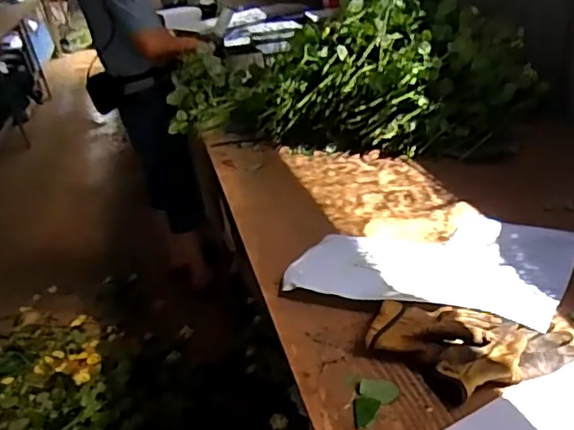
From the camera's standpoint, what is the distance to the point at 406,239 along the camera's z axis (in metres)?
1.093

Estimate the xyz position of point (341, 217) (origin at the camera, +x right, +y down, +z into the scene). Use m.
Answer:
(0.120, 0.009, 1.210)

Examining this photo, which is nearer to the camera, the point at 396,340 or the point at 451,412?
the point at 451,412

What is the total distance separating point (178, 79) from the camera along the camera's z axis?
197.0 cm

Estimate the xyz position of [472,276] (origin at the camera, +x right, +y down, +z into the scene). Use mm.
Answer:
(309, 103, 948)

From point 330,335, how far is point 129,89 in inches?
60.59

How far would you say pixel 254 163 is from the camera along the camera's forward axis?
1544 millimetres

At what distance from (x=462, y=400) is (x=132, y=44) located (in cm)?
171.7

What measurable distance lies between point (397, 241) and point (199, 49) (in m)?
1.179

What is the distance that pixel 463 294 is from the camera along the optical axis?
90.1 centimetres

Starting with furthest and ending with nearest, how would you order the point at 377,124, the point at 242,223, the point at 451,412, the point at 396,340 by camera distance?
the point at 377,124 → the point at 242,223 → the point at 396,340 → the point at 451,412

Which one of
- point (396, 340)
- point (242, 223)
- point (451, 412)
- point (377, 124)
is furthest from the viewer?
point (377, 124)

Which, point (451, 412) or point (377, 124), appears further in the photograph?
point (377, 124)

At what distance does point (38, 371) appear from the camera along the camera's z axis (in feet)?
7.432

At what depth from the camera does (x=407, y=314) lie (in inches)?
32.41

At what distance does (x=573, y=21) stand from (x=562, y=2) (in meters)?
0.076

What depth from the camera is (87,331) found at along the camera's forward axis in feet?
8.048

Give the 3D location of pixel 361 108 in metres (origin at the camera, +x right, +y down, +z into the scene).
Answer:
(0.192, -0.252, 1.475)

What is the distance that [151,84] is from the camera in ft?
7.156

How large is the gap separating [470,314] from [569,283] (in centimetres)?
19.9

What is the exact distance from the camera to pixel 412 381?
0.755 m

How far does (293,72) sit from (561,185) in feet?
2.646
